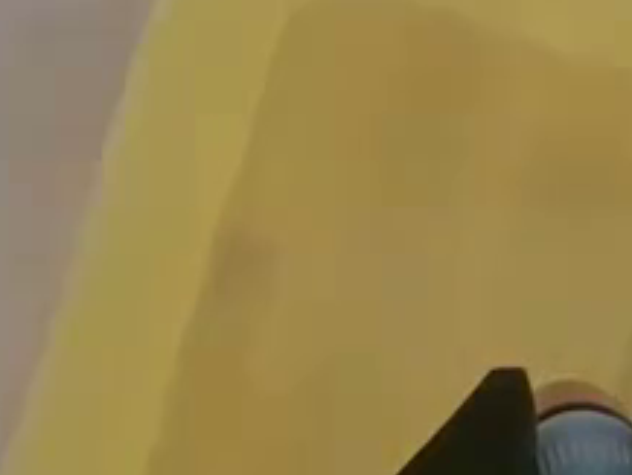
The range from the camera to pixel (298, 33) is 23.4 cm.
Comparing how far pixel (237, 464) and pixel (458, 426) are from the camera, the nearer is pixel (458, 426).
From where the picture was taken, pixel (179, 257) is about 23.2 cm away.
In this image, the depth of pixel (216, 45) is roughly 23.5 cm.
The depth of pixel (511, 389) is 9.6 cm.
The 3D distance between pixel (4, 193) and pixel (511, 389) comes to 16.9 cm.
